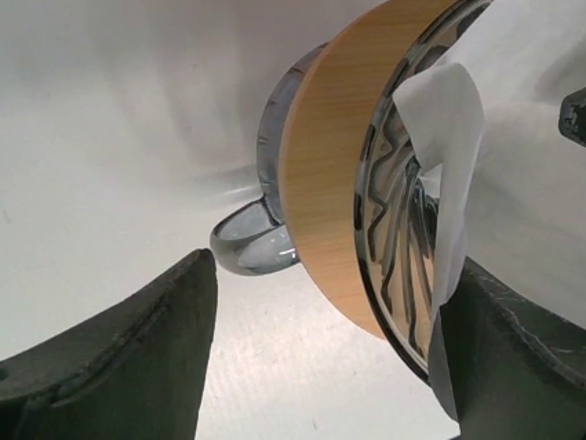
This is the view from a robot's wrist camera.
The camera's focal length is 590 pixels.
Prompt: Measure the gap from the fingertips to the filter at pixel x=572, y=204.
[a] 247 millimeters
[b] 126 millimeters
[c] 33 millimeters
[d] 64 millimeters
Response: [d] 64 millimeters

